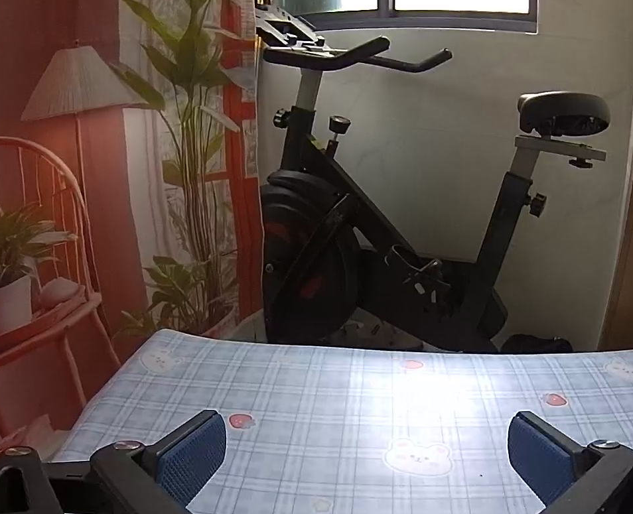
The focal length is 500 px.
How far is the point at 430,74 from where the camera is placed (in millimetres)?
1391

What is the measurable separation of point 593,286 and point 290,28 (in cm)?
117.6

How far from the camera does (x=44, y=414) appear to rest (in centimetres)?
83.9

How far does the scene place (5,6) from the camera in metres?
0.64

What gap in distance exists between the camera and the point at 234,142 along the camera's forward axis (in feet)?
4.00

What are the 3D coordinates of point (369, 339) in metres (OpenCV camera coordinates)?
(0.168, 0.264, 1.562)

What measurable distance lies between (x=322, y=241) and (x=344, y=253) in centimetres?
6.8

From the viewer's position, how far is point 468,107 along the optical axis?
1.37m

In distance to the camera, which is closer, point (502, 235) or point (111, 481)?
point (111, 481)

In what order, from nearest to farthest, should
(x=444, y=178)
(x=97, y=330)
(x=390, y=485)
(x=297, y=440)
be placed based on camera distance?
(x=390, y=485) < (x=297, y=440) < (x=97, y=330) < (x=444, y=178)

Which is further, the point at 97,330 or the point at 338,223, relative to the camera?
the point at 338,223

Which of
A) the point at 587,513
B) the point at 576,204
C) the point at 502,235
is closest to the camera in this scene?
the point at 587,513

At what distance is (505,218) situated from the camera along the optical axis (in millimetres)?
1120

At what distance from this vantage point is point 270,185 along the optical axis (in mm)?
1439

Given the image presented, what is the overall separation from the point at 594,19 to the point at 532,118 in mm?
543

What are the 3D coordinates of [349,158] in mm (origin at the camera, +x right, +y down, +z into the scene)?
(105, -329, 1616)

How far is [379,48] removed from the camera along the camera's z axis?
96.6cm

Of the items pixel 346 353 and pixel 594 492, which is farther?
pixel 346 353

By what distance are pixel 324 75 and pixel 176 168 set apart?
715 mm

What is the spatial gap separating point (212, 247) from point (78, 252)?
1.283 ft

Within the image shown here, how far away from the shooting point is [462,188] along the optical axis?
1460 mm

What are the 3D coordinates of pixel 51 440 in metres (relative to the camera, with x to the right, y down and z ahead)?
(-0.552, 0.356, 0.853)

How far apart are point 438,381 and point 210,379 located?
28.4 cm
